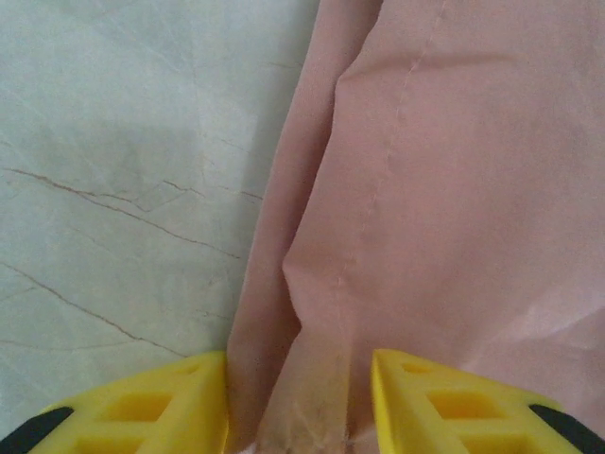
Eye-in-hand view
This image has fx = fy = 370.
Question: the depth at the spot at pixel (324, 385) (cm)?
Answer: About 8.5 centimeters.

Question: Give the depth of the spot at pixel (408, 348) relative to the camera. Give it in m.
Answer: Maybe 0.111 meters.

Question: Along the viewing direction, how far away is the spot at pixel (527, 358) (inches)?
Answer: Looks like 5.3 inches.

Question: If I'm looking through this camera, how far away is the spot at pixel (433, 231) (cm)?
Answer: I'd say 10.6 centimeters.

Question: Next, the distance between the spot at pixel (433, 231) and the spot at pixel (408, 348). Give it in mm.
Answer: That's roughly 36 millimeters.

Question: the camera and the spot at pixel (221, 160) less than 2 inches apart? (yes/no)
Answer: No.

